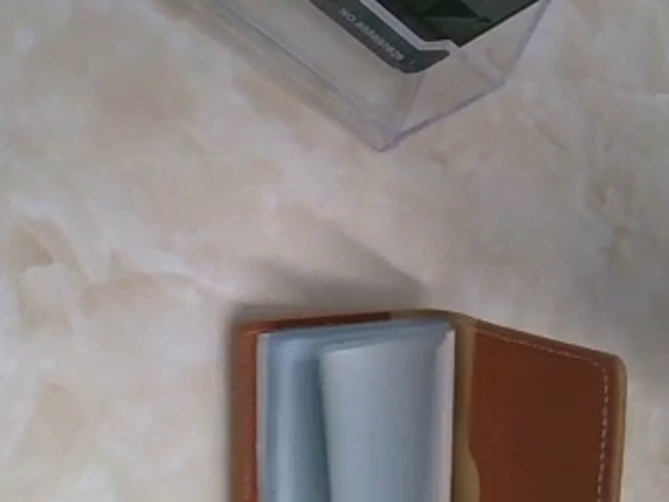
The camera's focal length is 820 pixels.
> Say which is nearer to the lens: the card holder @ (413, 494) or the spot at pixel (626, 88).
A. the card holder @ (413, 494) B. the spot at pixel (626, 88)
A
